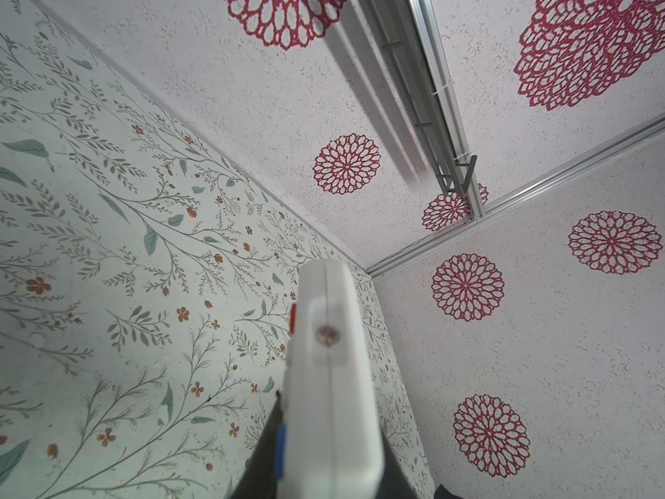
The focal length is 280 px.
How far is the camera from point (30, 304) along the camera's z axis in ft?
0.700

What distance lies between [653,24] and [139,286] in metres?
0.995

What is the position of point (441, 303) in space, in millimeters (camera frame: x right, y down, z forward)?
(351, 165, 920)

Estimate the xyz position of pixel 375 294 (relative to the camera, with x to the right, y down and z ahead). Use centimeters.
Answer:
(14.7, 14.8, 98.5)

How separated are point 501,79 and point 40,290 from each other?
78.8 centimetres

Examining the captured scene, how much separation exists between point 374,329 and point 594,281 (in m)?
0.578

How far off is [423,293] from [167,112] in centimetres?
84.9

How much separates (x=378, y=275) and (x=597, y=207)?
2.156 ft

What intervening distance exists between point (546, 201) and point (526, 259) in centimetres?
18.2

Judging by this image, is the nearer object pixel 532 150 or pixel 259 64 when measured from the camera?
pixel 259 64

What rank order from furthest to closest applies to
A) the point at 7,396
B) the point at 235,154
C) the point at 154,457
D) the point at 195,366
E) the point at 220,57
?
the point at 235,154, the point at 220,57, the point at 195,366, the point at 154,457, the point at 7,396

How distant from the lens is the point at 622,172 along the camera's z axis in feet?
2.587

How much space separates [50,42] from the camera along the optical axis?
1.071 feet

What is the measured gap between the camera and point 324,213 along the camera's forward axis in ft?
2.615

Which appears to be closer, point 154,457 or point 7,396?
point 7,396

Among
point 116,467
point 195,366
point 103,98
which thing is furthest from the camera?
point 103,98

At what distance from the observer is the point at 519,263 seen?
0.841 m

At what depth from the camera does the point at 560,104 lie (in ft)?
2.203

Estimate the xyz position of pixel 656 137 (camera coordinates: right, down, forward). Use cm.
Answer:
(86.6, -28.2, 77.4)

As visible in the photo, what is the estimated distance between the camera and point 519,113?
0.667 meters

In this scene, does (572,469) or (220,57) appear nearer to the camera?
(220,57)

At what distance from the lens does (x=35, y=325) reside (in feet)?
0.692

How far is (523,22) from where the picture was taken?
51.4 centimetres
